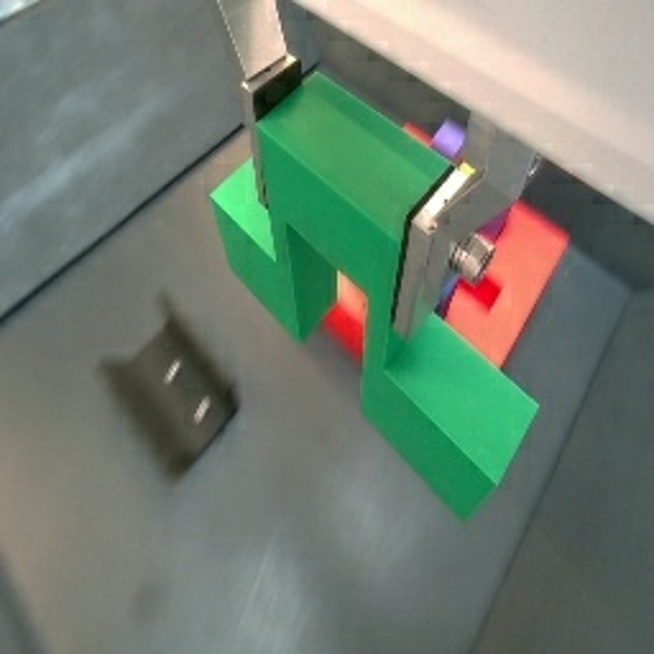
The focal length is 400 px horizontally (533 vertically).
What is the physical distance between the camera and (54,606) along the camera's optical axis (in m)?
0.35

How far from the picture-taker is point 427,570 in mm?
366

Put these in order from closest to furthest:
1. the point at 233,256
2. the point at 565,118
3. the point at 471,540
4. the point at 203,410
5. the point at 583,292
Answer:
the point at 565,118 < the point at 233,256 < the point at 471,540 < the point at 203,410 < the point at 583,292

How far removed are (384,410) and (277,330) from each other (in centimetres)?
30.8

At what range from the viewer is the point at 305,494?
39.3cm

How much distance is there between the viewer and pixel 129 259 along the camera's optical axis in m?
0.51

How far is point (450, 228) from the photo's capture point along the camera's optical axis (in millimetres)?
104

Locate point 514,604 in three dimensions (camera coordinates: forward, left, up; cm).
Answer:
(33.6, -16.6, -17.7)

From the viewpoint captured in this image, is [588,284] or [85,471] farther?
[588,284]

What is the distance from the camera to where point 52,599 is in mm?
354

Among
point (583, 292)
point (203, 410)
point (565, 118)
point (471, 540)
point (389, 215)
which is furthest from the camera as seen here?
point (583, 292)

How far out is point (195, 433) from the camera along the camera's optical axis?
0.41m

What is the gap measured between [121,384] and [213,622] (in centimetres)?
19.3

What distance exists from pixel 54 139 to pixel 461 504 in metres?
0.55

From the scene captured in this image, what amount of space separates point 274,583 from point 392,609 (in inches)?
4.20

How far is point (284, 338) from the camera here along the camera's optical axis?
465 millimetres

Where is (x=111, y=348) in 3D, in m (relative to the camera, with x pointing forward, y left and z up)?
(0.457, 0.240, -0.019)

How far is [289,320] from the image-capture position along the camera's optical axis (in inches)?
7.98

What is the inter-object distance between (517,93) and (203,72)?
605mm

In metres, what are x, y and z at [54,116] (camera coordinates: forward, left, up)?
(0.485, 0.325, 0.194)

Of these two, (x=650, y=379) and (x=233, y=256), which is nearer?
(x=233, y=256)

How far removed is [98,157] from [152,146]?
0.225ft
